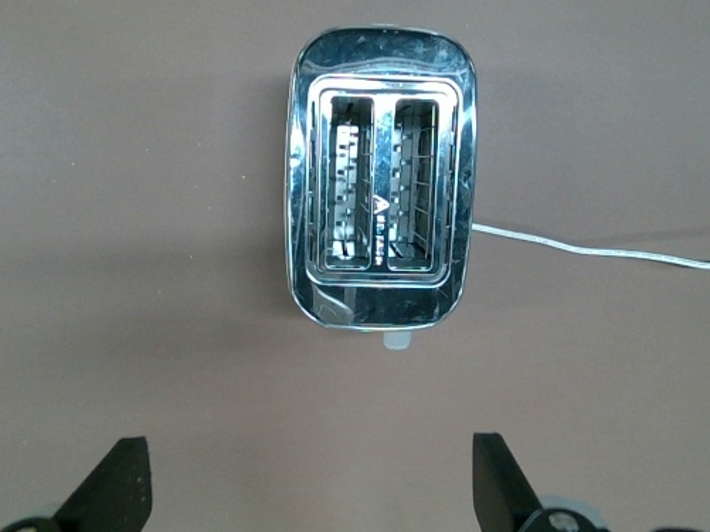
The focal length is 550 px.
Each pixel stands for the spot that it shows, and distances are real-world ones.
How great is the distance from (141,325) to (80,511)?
21.98 inches

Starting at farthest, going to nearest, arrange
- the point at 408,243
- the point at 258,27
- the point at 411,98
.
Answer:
the point at 258,27 > the point at 408,243 > the point at 411,98

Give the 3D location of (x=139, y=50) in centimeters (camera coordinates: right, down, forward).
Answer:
(-23.6, -23.6, 58.6)

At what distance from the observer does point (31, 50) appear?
1.902 feet

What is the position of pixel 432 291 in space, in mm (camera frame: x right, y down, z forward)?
(65, 21, 463)

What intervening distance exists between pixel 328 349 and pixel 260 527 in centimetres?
24.5

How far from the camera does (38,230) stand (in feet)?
2.010

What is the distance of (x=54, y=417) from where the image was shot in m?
0.655

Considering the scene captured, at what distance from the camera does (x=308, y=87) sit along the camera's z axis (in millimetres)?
428

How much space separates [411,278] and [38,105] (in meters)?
0.456

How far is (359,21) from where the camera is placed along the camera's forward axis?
59.1cm

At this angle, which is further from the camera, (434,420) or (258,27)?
(434,420)

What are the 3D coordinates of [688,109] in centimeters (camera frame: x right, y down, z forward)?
(38.3, -17.9, 62.3)

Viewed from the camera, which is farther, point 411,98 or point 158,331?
point 158,331

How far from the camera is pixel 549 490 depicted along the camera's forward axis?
0.701 meters

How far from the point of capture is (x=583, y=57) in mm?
608

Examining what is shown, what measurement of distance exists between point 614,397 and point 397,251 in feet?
1.171

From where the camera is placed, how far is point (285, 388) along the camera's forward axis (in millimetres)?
662

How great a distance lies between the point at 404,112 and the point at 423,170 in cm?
5.3

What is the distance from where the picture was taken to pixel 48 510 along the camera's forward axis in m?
0.674

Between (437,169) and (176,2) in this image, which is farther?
(176,2)

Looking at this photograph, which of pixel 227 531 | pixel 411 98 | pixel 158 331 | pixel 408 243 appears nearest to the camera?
pixel 411 98

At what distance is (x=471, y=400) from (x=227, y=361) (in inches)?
11.73
